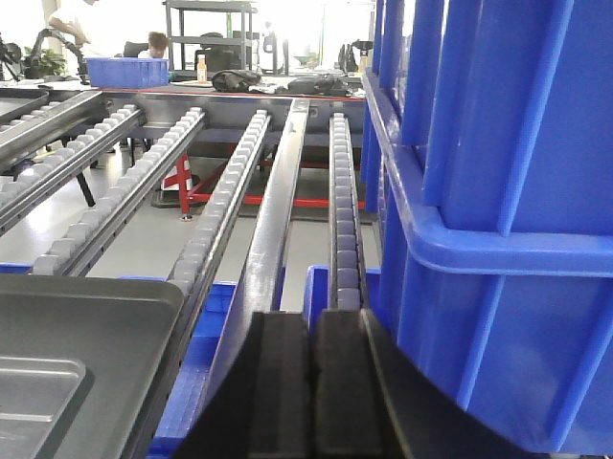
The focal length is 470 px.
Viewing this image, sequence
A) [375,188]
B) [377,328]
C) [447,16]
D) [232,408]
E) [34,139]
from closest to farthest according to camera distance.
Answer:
[232,408]
[377,328]
[447,16]
[375,188]
[34,139]

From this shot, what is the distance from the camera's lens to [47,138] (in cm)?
95.3

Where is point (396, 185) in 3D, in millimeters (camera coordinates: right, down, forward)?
(57, -19, 301)

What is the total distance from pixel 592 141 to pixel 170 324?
1.121ft

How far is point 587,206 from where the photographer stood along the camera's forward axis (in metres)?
0.229

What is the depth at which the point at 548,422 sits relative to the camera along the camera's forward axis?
0.286m

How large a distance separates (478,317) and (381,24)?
0.500 meters

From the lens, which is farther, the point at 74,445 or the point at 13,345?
the point at 13,345

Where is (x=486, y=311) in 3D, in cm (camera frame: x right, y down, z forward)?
(9.7, 5.2, 25.7)

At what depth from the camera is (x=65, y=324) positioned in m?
0.407

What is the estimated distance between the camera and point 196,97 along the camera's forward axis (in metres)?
1.132

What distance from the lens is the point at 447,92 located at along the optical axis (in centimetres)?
22.5

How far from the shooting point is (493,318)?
0.846 ft

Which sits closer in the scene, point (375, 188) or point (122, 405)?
point (122, 405)

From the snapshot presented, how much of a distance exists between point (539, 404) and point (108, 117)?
1.065 metres

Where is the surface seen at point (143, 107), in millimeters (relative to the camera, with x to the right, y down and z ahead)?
(-382, -253, 1126)

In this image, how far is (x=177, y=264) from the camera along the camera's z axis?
0.515 meters

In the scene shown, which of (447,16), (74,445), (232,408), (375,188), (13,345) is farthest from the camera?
(375,188)

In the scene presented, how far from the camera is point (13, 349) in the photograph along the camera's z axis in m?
0.361

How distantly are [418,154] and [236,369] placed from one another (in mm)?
247

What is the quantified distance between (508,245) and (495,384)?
101 mm

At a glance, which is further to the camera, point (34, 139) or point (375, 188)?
point (34, 139)

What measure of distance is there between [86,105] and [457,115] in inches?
41.00
